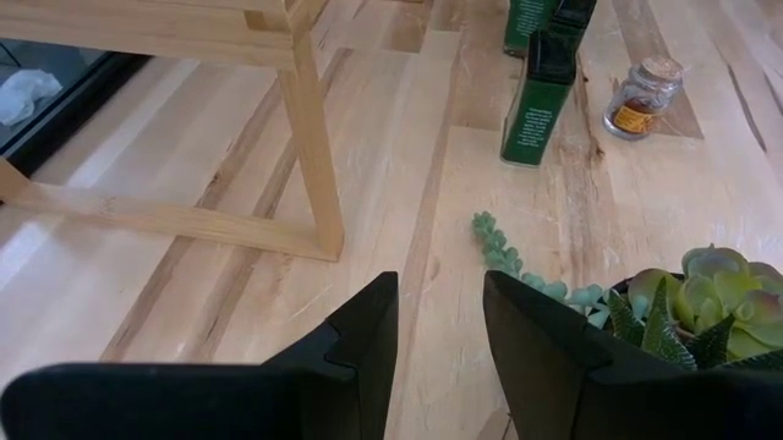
What's the actual width across the small cork-topped jar? 3.9 centimeters
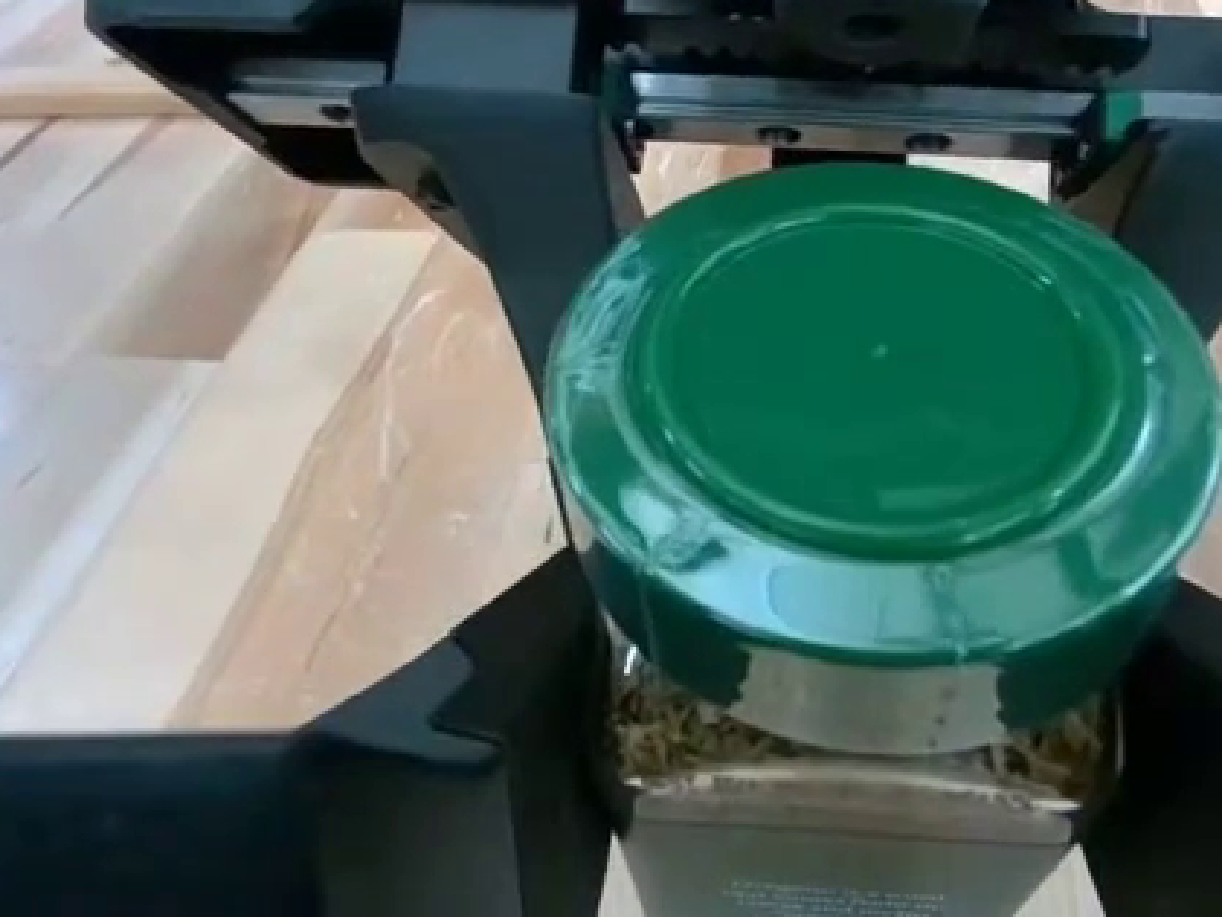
What's the actual width across the green-capped jar? 4.6 centimeters
